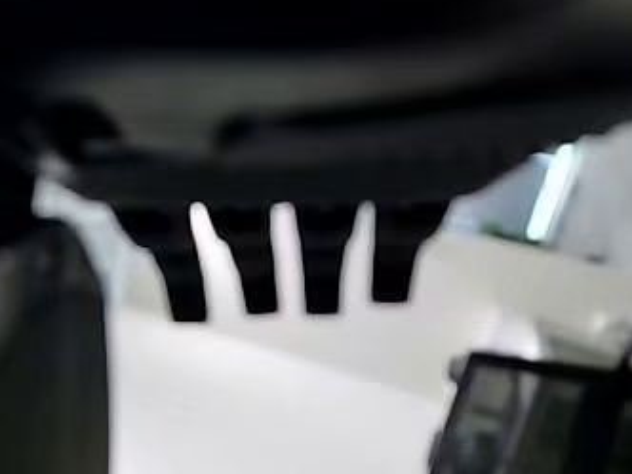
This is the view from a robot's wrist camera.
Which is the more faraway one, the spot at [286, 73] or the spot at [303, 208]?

The spot at [303, 208] is more distant.

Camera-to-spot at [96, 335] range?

Approximately 8.2cm.

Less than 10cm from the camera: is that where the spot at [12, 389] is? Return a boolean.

true

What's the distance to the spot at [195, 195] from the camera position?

The camera is 7.5cm from the spot at [195, 195].

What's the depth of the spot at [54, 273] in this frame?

The camera is 7.3cm from the spot at [54, 273].

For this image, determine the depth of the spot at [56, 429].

Close to 7.5cm.

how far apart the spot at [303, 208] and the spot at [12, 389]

Looks like 5.6cm.

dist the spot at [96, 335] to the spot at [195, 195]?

I'd say 2.6cm.

